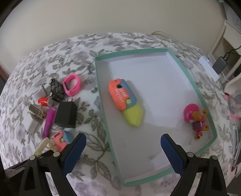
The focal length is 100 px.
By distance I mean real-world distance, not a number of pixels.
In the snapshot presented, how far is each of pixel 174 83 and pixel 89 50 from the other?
0.289m

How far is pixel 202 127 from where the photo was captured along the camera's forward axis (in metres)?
0.141

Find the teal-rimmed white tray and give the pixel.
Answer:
(214, 131)

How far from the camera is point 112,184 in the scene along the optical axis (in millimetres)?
126

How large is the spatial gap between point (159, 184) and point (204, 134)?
0.154 m

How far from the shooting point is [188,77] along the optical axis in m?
0.208

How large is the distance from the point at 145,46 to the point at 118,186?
0.405m

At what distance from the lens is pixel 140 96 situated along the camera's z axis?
208 mm

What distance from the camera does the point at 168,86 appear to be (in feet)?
0.723

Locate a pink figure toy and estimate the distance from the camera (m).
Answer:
(195, 117), 0.146 m

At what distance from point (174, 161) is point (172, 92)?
0.179 m

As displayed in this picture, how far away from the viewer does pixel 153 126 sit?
17.5cm

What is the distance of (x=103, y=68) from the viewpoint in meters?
0.251

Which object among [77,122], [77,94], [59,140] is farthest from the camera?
[77,94]

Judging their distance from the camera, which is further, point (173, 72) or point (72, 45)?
point (72, 45)

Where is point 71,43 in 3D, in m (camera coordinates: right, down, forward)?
(-0.223, -0.252, 0.352)

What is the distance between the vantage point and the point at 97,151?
0.159 metres

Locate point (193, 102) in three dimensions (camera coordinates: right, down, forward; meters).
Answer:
(0.187, 0.007, 0.198)

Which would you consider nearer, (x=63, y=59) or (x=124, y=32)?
(x=63, y=59)
